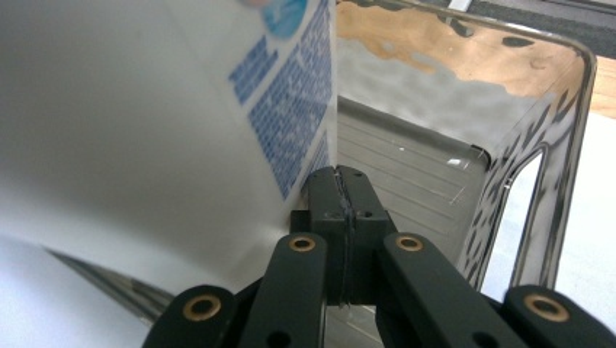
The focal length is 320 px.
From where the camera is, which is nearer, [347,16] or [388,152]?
[347,16]

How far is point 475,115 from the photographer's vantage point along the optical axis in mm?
167

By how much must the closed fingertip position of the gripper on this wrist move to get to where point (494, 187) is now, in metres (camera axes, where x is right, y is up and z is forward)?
(0.082, 0.000, 0.040)

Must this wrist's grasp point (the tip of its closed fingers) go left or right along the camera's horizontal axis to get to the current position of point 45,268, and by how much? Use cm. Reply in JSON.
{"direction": "left", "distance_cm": 14.9}

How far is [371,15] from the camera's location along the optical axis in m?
0.150

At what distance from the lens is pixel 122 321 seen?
0.152 m

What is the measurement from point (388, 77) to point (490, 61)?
51mm

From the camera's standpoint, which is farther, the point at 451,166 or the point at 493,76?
the point at 451,166

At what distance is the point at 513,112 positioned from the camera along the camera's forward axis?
154mm

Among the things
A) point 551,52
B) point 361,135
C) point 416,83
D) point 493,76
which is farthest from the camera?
point 361,135

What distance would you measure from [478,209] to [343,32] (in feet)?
0.382

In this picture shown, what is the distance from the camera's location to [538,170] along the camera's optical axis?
0.113 meters

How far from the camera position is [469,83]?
15.4 centimetres

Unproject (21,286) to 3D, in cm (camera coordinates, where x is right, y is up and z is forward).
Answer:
(-15.0, -5.9, 16.4)

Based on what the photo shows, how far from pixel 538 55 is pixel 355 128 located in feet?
0.313

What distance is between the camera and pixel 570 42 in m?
0.120

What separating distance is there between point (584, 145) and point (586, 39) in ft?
4.159

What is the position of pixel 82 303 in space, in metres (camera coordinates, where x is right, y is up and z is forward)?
(-0.113, -0.066, 0.158)

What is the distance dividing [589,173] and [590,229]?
0.114ft

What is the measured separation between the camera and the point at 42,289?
0.163 meters

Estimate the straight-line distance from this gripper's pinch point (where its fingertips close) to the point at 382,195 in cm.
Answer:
7.0

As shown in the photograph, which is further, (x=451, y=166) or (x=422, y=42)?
(x=451, y=166)

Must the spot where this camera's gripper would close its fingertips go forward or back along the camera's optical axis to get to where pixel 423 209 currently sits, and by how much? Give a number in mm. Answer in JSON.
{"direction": "forward", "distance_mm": 56}

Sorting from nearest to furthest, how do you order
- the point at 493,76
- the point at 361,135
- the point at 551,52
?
the point at 551,52
the point at 493,76
the point at 361,135

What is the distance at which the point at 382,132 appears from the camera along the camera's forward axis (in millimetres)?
192

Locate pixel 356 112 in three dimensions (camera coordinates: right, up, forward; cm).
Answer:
(3.1, 3.9, 20.1)

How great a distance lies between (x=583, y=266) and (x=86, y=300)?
0.245 m
